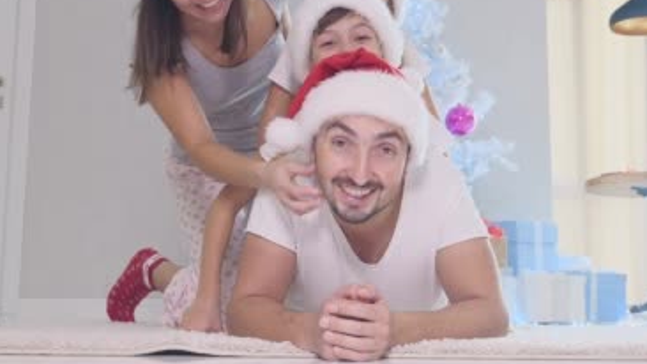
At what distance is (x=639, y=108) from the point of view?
6.26 meters

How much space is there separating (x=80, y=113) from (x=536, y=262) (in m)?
2.10

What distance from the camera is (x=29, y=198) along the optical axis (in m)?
3.98

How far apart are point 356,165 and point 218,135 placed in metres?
0.83

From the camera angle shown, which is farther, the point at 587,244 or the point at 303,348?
the point at 587,244

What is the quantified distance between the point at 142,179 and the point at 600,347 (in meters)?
2.82

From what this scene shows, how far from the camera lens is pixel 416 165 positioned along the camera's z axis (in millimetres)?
1463

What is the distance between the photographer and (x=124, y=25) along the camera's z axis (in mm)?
4069

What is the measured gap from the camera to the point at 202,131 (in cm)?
177

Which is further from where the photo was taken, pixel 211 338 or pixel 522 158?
pixel 522 158

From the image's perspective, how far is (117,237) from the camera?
3942 mm

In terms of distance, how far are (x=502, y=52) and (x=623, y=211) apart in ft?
8.85

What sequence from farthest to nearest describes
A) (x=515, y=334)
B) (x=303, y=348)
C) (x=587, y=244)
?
(x=587, y=244) > (x=515, y=334) > (x=303, y=348)

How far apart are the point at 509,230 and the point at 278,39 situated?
1.76m

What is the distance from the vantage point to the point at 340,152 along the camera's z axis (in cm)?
140

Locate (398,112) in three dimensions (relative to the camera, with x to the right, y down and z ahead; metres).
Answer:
(0.12, -0.11, 1.40)

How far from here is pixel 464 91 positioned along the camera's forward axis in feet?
11.4

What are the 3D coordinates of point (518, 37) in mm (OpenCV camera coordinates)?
(892, -658, 4017)

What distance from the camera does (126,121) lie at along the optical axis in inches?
157

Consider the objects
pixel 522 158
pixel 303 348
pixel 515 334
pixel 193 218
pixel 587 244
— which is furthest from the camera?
pixel 587 244

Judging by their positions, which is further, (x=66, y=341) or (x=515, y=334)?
(x=515, y=334)

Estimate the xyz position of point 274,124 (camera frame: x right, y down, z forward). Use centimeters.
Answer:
(-8, -10, 149)

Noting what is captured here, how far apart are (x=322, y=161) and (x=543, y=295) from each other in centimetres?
216
